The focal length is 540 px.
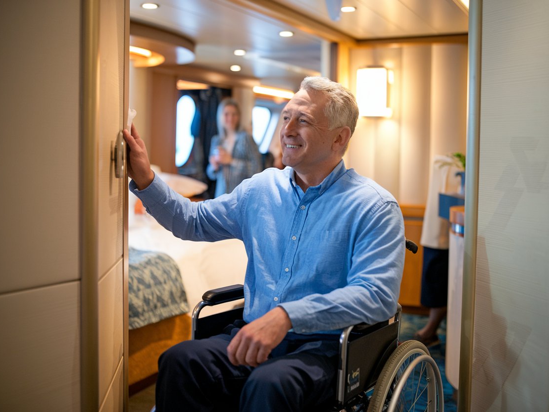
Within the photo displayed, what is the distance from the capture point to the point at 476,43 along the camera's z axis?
5.66 ft

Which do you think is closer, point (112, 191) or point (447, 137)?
point (112, 191)

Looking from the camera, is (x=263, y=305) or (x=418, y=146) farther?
(x=418, y=146)

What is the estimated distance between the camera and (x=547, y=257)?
4.88 feet

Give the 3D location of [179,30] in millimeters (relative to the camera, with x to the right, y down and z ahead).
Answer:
(-839, -1550, 4759)

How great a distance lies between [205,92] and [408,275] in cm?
484

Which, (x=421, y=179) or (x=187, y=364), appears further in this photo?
(x=421, y=179)

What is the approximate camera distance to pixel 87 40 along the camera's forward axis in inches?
48.6

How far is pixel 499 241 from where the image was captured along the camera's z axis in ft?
5.48

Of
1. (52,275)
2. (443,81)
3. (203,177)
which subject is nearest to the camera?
(52,275)

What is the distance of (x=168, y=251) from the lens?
125 inches

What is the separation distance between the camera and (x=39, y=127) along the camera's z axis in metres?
1.16

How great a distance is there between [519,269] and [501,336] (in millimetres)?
239

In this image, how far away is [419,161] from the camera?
4.27 m

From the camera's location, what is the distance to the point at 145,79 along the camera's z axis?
6.27 meters

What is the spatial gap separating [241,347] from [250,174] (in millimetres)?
3888

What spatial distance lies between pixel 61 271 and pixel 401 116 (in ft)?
11.5

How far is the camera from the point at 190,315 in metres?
3.00

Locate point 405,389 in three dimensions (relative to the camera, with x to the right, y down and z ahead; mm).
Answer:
(440, 619, 1805)

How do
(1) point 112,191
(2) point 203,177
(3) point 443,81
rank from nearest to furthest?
(1) point 112,191 → (3) point 443,81 → (2) point 203,177

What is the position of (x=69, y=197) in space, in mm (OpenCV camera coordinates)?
(-468, -20, 1231)

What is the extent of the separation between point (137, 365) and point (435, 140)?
278cm

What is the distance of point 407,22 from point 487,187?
94.8 inches
